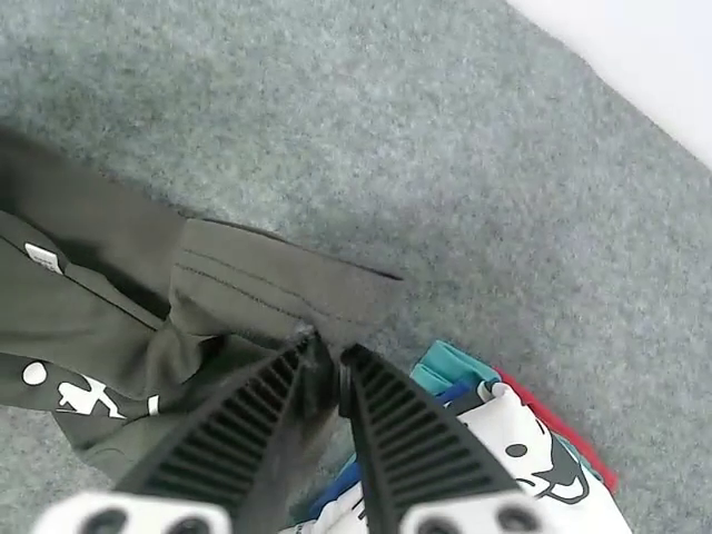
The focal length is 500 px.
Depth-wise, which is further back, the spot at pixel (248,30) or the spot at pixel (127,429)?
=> spot at pixel (248,30)
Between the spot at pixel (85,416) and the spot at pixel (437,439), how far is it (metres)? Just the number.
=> 0.214
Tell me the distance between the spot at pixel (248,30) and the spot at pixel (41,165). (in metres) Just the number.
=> 0.144
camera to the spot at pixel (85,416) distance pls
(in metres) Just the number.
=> 0.245
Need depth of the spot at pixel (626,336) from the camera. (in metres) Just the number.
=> 0.378
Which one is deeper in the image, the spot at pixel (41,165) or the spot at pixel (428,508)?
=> spot at pixel (41,165)
